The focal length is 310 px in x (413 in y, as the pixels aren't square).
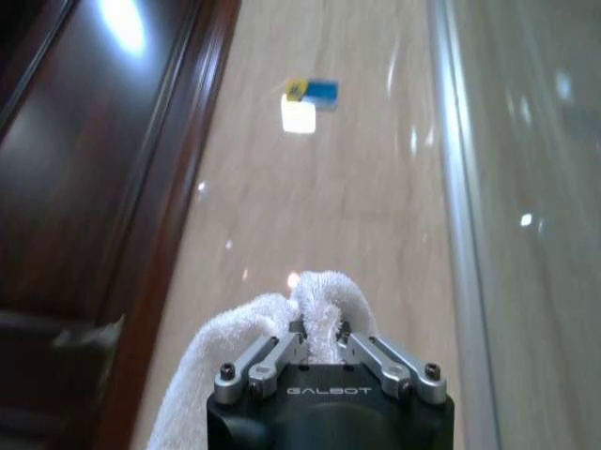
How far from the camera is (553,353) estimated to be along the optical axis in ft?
1.501

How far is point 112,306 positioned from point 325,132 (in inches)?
21.28

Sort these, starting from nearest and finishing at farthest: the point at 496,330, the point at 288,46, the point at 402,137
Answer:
1. the point at 496,330
2. the point at 402,137
3. the point at 288,46

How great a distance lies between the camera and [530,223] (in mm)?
535

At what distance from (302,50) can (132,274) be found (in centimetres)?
57.3

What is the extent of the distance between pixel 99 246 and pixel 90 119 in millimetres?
316

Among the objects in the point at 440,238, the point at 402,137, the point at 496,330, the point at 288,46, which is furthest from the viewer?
the point at 288,46

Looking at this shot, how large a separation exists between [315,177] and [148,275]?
0.348 metres

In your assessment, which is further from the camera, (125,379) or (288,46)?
(288,46)

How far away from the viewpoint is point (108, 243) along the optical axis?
0.700 m

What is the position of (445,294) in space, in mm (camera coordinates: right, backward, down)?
(248, -535, 84)

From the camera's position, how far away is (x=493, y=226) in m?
0.534

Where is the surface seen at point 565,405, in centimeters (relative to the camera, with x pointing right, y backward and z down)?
(37.3, -43.5, 18.7)

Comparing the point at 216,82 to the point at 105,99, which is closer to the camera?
the point at 216,82

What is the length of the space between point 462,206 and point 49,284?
87.4 cm

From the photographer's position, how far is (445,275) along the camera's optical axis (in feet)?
1.799

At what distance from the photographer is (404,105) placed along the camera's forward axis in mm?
698

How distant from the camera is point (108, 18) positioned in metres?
0.979

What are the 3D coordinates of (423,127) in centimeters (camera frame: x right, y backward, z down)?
(26.4, -67.2, -17.3)

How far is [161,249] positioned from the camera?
56.4 cm

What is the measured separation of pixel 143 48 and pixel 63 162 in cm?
34.6

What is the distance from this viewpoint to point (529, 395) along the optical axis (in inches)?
17.24

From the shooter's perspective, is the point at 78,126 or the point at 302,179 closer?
the point at 302,179
